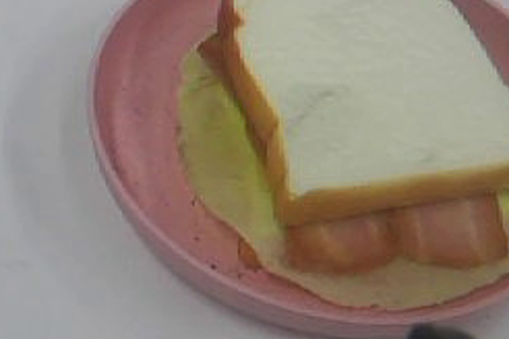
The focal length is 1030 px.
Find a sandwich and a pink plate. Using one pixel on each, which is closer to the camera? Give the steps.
Sandwich: pixel (356, 133), depth ≈ 39.8 cm
Pink plate: pixel (135, 71), depth ≈ 46.7 cm
Depths: 39.8 < 46.7
Closer: sandwich
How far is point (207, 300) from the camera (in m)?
0.408
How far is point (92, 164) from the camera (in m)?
0.451
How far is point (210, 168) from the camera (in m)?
0.428
